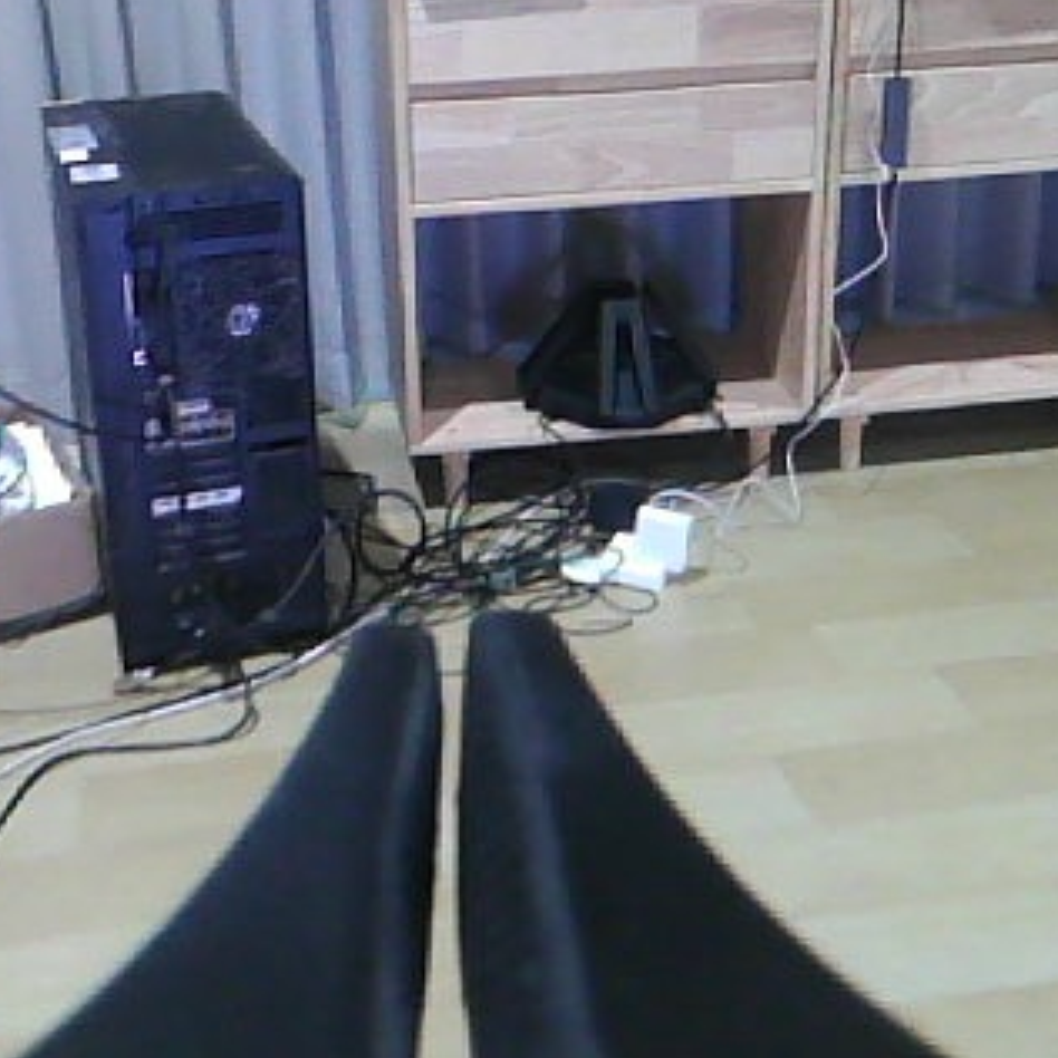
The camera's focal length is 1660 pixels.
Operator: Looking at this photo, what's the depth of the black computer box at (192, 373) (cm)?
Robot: Estimated at 185.5 cm.
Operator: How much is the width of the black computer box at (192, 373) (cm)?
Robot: Just about 25.6 cm.
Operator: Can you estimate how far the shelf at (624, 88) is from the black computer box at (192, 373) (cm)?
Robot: Just about 70.2 cm.
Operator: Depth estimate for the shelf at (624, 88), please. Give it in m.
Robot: Around 2.166 m.
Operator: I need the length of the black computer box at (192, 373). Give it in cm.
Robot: It comes to about 73.6 cm.
